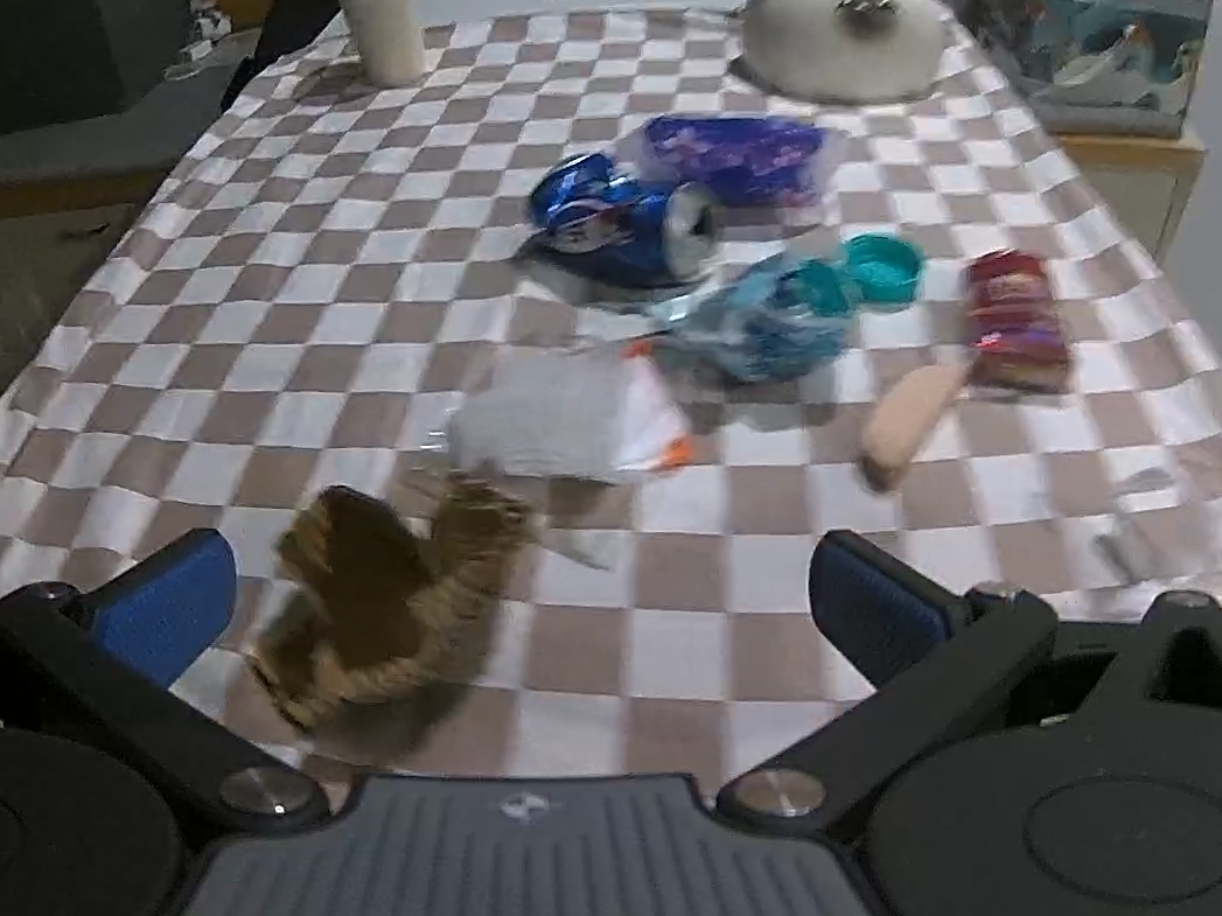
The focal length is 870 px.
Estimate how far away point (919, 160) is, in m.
0.568
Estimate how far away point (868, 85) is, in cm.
63.4
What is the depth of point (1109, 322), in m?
0.412
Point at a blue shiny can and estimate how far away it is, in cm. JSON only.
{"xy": [618, 228], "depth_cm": 46.3}
